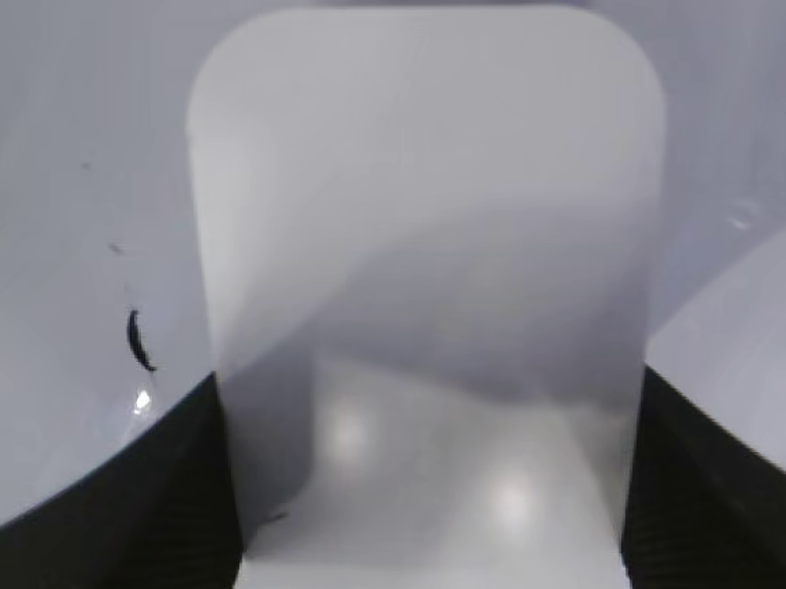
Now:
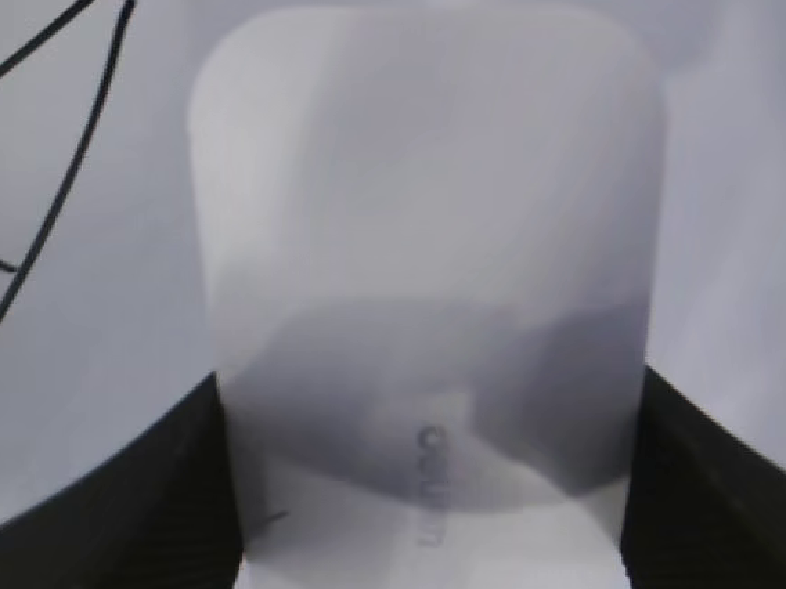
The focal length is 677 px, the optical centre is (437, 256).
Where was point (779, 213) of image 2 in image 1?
out of view
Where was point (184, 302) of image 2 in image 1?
[176, 51]
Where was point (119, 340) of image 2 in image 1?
[84, 106]
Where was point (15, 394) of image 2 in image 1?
out of view
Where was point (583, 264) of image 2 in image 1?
out of view
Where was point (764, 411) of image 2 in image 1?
out of view
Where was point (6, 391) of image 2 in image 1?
out of view
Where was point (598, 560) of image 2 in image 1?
moved
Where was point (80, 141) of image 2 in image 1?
out of view
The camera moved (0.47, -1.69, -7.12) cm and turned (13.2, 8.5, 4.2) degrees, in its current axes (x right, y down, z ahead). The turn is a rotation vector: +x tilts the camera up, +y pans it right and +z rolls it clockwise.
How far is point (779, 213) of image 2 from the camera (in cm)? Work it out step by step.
Same point in image 1: out of view, so can't triangulate
Estimated depth ≈ 23.1 cm
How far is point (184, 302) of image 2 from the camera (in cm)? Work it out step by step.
Same point in image 1: (176, 51)
Lens distortion: small
With the camera's turn undone = (176, 51) rotated by (-13.2, -8.5, -4.2) degrees = (57, 228)
Parallax in x = 57 - 184 = -127 px
Pixels from centre = 57 - 437 = -380 px
Depth = (focal length * move right - pixels from centre * move ahead) / parallax = (677 * 0.47 - (-380) * (-7.12)) / (-127) = (318.19 - 2705.6) / (-127) = -2387.41 / (-127) = 18.8 cm
